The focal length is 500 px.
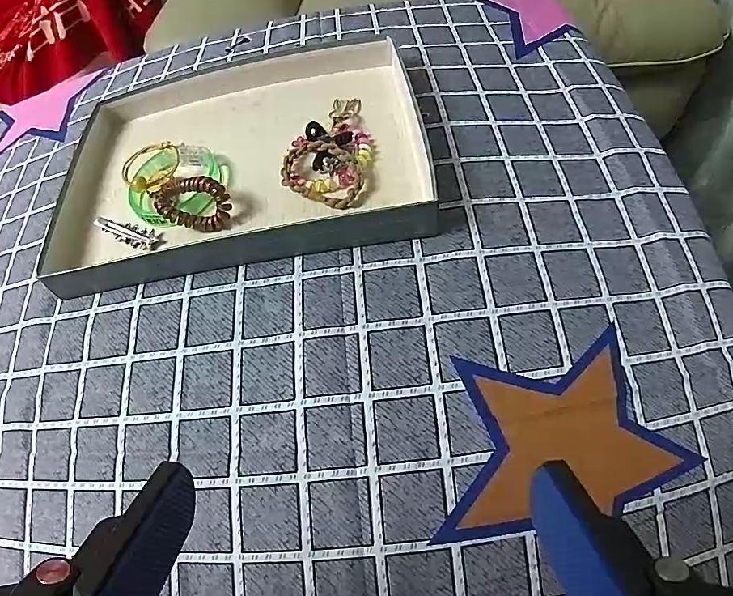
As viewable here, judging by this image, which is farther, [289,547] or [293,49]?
[293,49]

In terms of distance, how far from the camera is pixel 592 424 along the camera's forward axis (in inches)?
9.83

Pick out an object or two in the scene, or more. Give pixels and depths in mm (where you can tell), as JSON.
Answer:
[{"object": "shallow grey tray", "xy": [244, 241], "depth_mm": 304}, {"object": "silver hair clip", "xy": [129, 232], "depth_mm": 344}, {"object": "brown spiral hair tie", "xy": [196, 201]}, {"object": "orange star", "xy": [569, 433], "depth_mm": 249}]

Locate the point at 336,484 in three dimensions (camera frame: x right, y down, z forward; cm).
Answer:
(-1.6, 9.8, 24.8)

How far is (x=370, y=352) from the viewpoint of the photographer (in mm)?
285

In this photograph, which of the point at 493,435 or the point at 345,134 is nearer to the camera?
the point at 493,435

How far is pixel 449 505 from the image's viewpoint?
0.237 m

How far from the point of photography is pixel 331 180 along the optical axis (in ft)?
1.124

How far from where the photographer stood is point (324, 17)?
48.7cm

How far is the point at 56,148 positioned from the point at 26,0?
1.113m

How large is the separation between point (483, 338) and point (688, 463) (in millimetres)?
145

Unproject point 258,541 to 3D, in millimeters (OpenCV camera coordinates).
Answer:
(-57, 128, 236)

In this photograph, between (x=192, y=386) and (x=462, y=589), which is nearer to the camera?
(x=462, y=589)

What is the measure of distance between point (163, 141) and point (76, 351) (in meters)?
0.203

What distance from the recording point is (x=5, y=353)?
1.034 ft

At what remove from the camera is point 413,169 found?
0.352 meters

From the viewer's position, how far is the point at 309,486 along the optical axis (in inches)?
9.79

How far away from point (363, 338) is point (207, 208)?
159 millimetres
